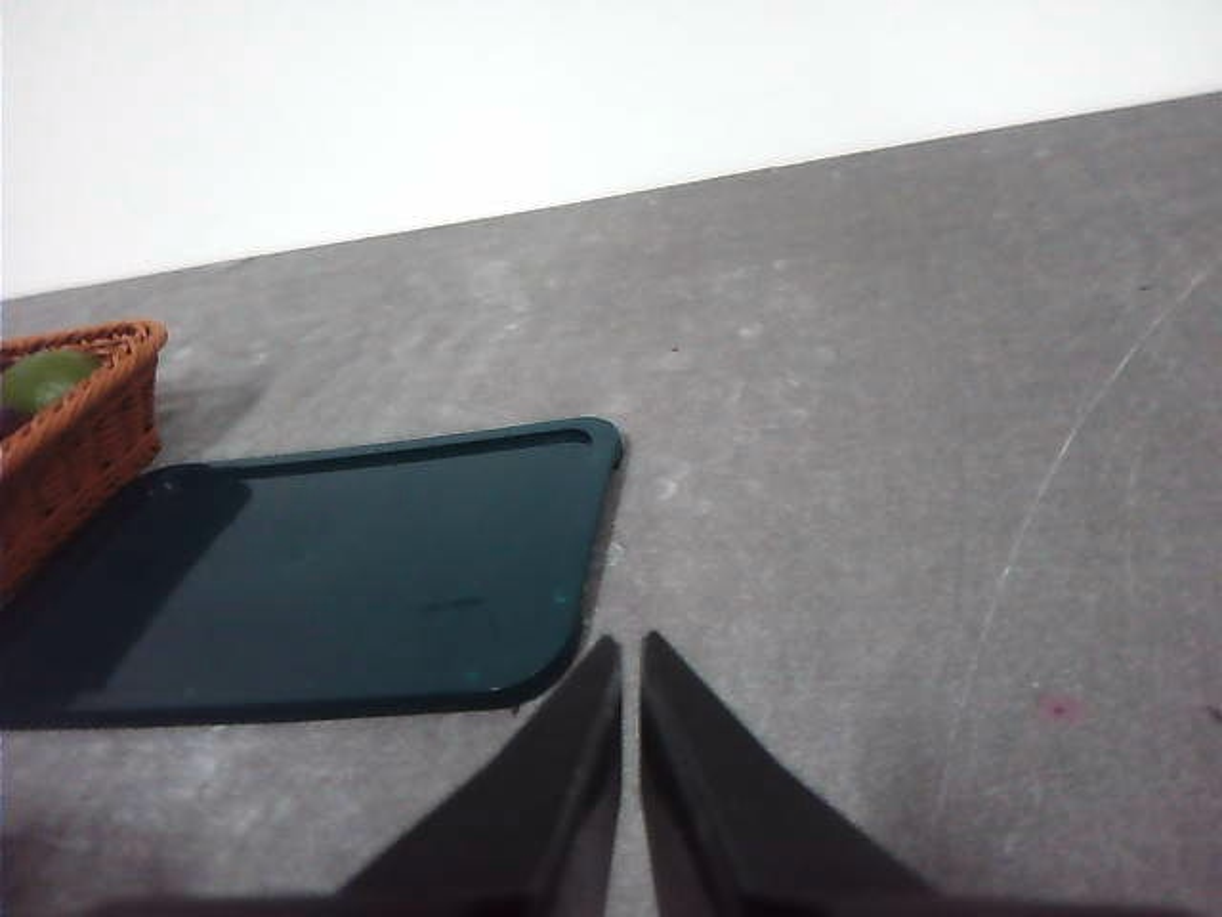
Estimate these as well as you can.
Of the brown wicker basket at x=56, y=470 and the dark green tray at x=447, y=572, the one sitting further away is the brown wicker basket.
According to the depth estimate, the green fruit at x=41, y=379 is 44.0 centimetres from the camera.
